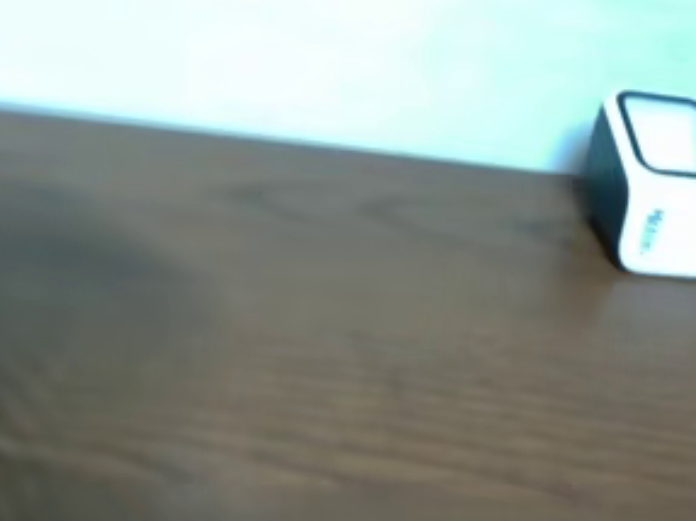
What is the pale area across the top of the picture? Probably a wall
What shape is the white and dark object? It is boxy with rounded corners.
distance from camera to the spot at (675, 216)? 18.9 inches
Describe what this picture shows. A blurry view of a brown wood-grain surface against a pale wall, with a white and dark boxy device partly cut off at the right edge.
